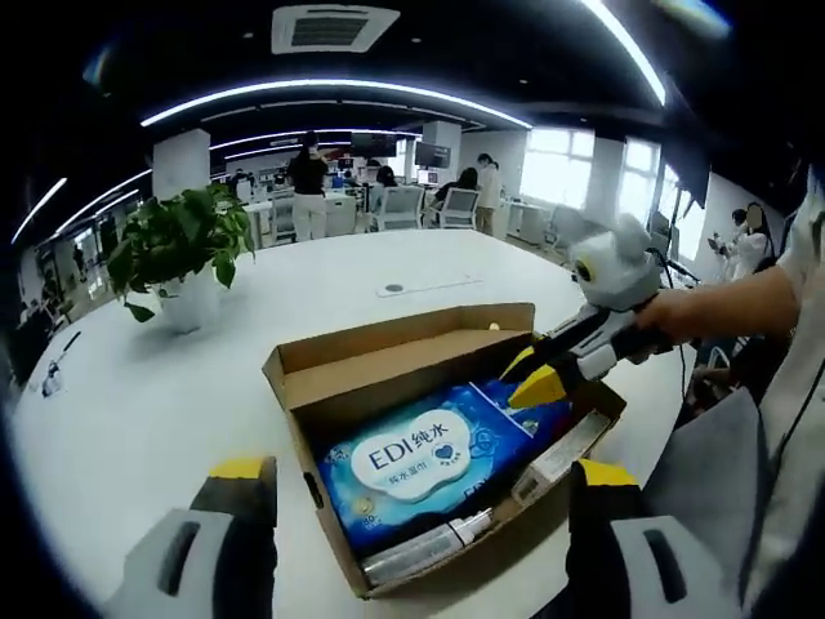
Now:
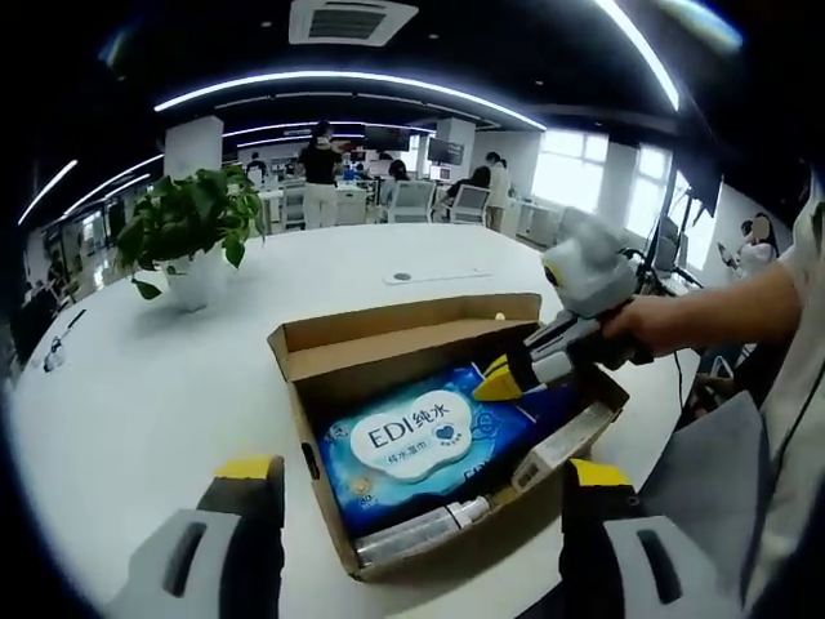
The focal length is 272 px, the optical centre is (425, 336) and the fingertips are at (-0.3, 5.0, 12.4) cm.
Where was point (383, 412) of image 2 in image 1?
[382, 433]
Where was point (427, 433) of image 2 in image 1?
[426, 454]
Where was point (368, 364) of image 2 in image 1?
[365, 387]
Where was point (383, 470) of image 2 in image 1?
[384, 490]
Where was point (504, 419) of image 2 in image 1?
[502, 436]
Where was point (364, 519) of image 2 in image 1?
[368, 539]
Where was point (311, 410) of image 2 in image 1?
[310, 435]
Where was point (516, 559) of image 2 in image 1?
[517, 570]
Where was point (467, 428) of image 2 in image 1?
[466, 446]
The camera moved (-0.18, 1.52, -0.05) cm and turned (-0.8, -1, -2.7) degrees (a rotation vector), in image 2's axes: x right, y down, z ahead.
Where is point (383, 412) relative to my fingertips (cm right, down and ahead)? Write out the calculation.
Same point in image 1: (382, 433)
Lens distortion: too large to triangulate
Depth by eye ≈ 23.7 cm
Right of the camera ≈ -3.7 cm
Down from the camera ≈ 6.8 cm
Offset = (right, down, depth) - fingertips = (-3.7, 6.8, 23.7) - (-0.3, 5.0, 12.4) = (-3.4, 1.8, 11.3) cm
Would closing now pinch that exact spot? no
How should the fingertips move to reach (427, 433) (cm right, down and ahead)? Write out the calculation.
Same point in image 1: (426, 454)
Lens distortion: too large to triangulate
Depth by eye ≈ 21.7 cm
Right of the camera ≈ 0.2 cm
Down from the camera ≈ 8.1 cm
Offset = (right, down, depth) - fingertips = (0.2, 8.1, 21.7) - (-0.3, 5.0, 12.4) = (0.5, 3.1, 9.3) cm
Would closing now pinch that exact spot? no
